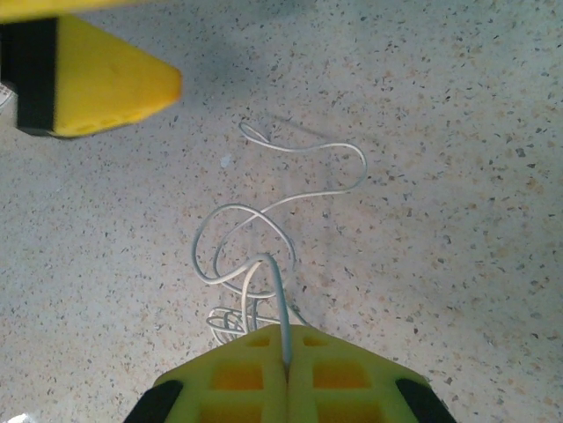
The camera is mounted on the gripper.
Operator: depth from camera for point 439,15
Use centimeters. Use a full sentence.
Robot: From the lens, point 439,15 is about 18.9 centimetres away.
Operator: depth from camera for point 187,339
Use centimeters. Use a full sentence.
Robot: From the lens, point 187,339 is about 21.4 centimetres away.
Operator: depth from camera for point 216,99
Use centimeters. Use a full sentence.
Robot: From the lens, point 216,99 is about 24.7 centimetres away.
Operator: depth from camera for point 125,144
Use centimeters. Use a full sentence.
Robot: From the lens, point 125,144 is about 28.0 centimetres away.
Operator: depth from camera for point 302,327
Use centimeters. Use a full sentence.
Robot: From the lens, point 302,327 is about 8.8 centimetres away.
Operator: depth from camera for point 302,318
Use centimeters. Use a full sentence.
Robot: From the lens, point 302,318 is about 18.5 centimetres away.
